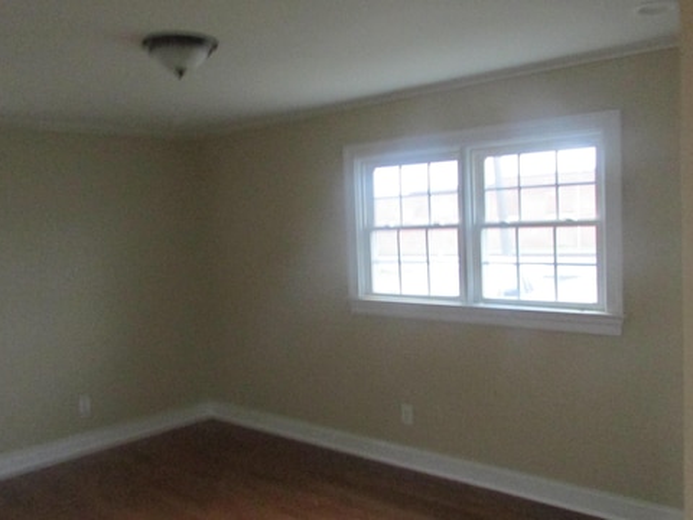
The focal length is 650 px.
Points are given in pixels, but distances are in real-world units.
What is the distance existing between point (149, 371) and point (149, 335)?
30cm

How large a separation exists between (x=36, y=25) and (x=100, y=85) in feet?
3.61

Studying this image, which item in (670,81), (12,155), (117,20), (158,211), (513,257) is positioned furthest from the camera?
(158,211)

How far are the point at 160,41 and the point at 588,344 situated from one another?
262 cm

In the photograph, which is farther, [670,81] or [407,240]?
[407,240]

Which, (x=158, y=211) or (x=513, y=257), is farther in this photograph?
(x=158, y=211)

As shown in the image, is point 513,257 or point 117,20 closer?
point 117,20

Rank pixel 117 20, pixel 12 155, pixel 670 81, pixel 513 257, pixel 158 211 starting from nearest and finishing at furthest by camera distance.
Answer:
pixel 117 20, pixel 670 81, pixel 513 257, pixel 12 155, pixel 158 211

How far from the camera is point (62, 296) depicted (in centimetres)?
478

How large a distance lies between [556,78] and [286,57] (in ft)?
4.84

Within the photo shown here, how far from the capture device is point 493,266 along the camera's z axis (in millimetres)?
3890

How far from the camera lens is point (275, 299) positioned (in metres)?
5.12

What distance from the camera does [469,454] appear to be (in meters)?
4.03

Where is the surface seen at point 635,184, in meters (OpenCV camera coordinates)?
(1.46, -0.38, 3.28)

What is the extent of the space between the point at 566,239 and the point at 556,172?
1.22ft

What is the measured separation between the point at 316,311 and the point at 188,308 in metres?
1.36

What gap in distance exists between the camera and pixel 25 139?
4.54 m

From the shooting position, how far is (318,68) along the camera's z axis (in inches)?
133

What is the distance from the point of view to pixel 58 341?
4755 millimetres

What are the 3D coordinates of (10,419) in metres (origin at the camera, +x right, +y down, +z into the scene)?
(-2.36, 1.12, 4.50)

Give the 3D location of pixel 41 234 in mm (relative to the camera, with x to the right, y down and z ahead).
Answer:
(-2219, -184, 4648)

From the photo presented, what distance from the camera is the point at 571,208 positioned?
3540 millimetres

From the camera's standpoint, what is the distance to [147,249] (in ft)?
17.3
